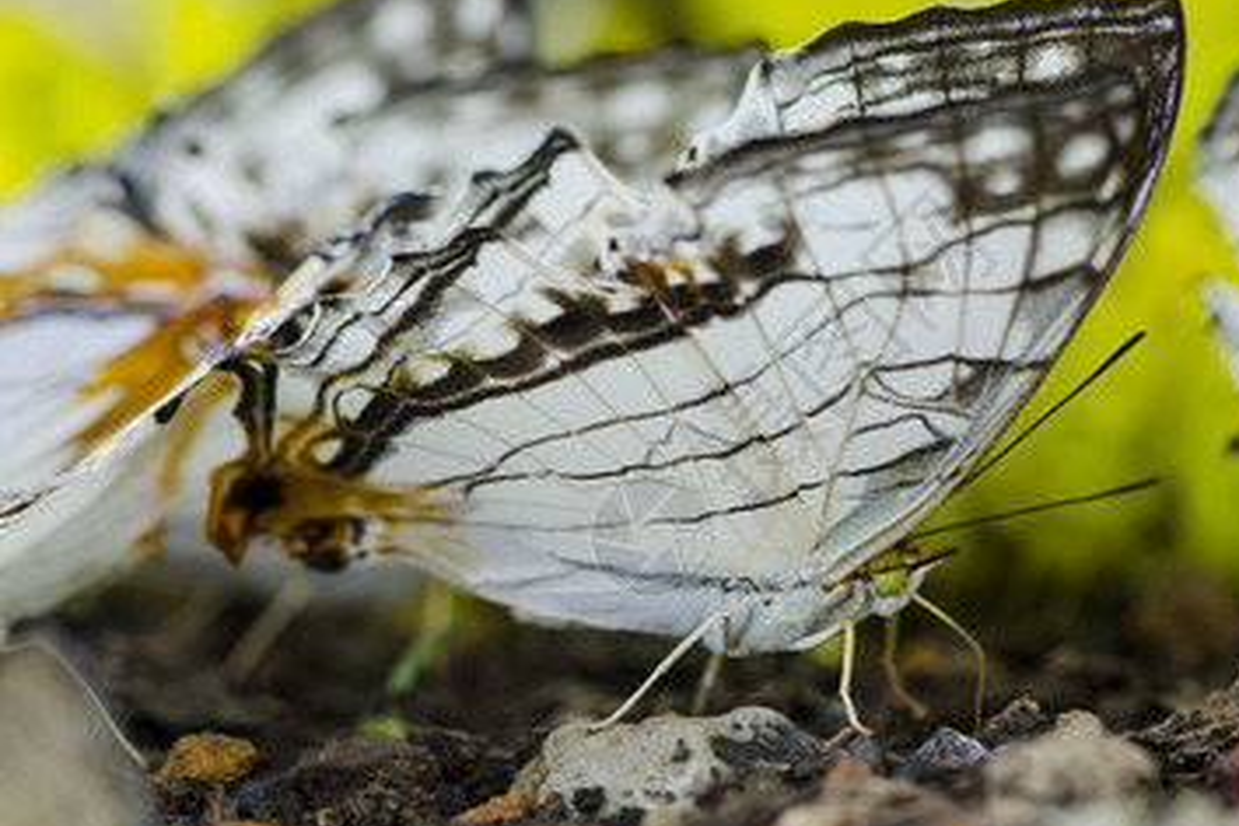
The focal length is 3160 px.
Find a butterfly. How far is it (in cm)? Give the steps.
Pixel: (715, 330)
Opposite edges: (1, 540), (1167, 141)
Size in pixels = √((1167 − 1)² + (540 − 141)²) = 1232 px
True size ≈ 5.3 cm
Distance = focal length × true size / size in pixels = 3160 × 5.3 / 1232 = 13.6 cm
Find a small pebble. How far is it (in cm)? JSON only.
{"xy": [1069, 764], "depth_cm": 12.0}
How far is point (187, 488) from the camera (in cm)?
15.1
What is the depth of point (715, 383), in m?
0.136
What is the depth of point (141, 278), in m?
0.165
